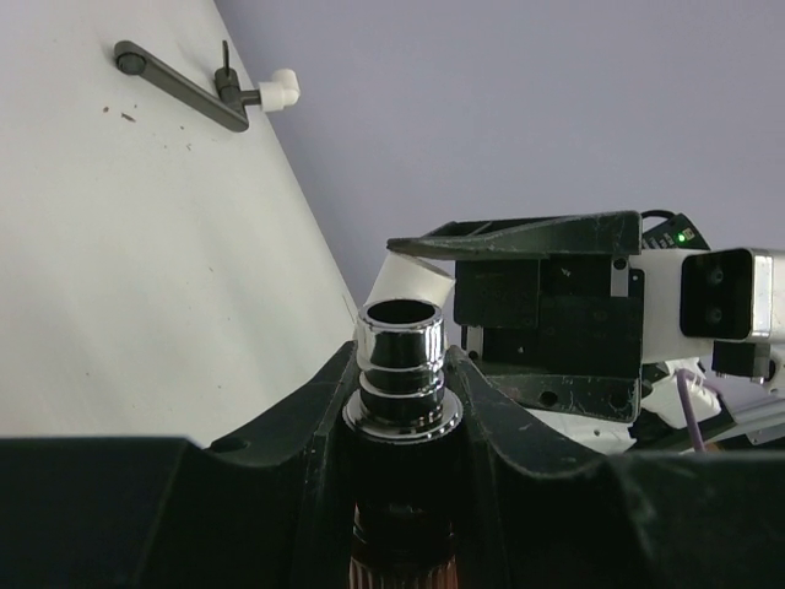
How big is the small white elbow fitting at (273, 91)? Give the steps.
Actual size ≈ 5.4 cm
Edge pixels: (260, 95), (298, 85)
Size in pixels = √((298 − 260)² + (95 − 85)²) = 39 px
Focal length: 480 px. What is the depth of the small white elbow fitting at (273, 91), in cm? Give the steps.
Depth = focal length × actual size / size in pixels = 480 × 5.4 / 39 = 66.5 cm
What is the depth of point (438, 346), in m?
0.10
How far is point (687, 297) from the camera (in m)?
0.23
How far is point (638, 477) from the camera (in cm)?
3.3
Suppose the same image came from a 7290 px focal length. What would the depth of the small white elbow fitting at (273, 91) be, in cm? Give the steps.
Depth = focal length × actual size / size in pixels = 7290 × 5.4 / 39 = 1009.4 cm
